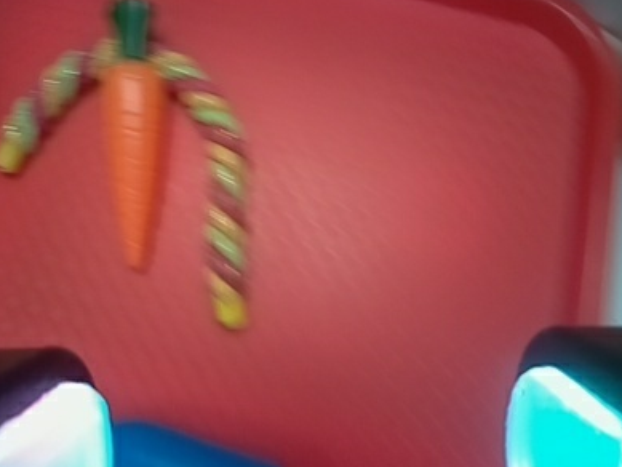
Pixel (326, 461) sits 0.238 m from the camera.
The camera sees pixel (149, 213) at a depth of 0.244 m.
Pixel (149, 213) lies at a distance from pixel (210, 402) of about 0.090 m.
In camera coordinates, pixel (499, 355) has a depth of 0.250 m.
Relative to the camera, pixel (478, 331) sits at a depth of 0.251 m.
